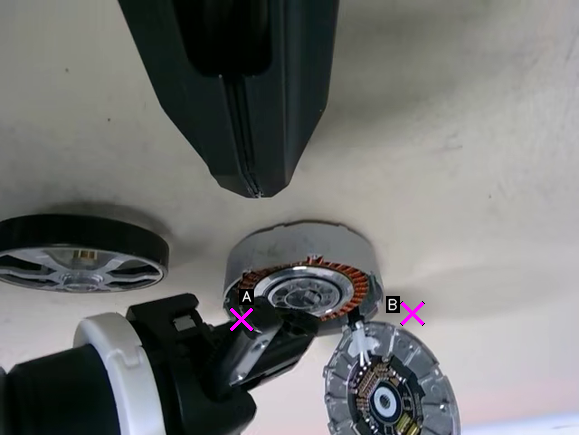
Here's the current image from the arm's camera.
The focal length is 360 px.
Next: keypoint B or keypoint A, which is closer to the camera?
Keypoint A.
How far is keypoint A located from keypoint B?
20.7 centimetres.
